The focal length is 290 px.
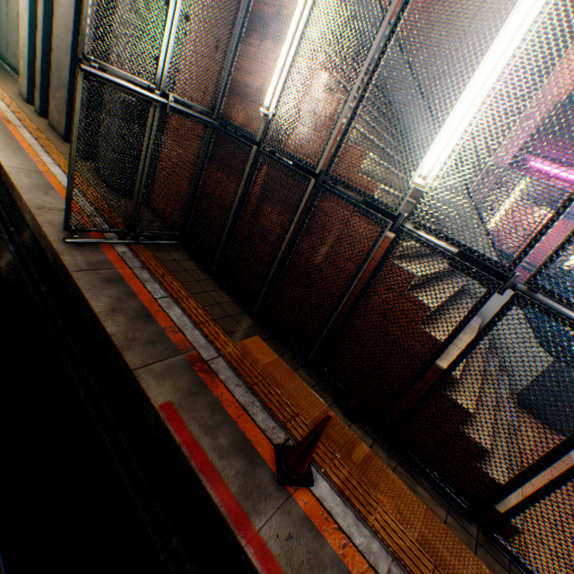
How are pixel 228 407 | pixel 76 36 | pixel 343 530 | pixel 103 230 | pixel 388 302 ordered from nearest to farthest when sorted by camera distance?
1. pixel 343 530
2. pixel 228 407
3. pixel 388 302
4. pixel 103 230
5. pixel 76 36

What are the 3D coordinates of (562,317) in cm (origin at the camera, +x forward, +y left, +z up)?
(259, -248, -27)

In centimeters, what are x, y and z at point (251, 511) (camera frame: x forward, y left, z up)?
(252, 31, -197)

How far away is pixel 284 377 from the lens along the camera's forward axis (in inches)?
160

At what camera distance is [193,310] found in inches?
175

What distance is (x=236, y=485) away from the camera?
2.64 metres

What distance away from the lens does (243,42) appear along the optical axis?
14.7 ft

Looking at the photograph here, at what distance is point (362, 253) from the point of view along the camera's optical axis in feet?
12.1

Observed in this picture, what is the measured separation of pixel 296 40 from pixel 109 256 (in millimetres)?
4270

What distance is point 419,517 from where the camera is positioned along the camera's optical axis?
10.2 ft

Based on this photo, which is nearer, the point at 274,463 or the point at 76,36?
the point at 274,463

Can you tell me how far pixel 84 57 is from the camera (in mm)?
3660

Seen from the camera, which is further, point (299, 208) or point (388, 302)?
point (299, 208)

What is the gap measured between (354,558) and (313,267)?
332 cm

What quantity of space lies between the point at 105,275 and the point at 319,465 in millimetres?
3942

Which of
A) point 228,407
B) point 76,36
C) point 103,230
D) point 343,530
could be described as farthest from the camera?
point 76,36

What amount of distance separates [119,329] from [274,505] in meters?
2.65

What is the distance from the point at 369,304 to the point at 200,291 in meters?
2.85

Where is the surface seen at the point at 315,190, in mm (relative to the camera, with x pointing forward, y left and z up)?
(3959, -390, 1330)

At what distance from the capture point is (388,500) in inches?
123

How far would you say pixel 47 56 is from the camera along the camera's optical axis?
910cm

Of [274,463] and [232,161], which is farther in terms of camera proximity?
[232,161]

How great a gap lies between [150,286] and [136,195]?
1808 millimetres
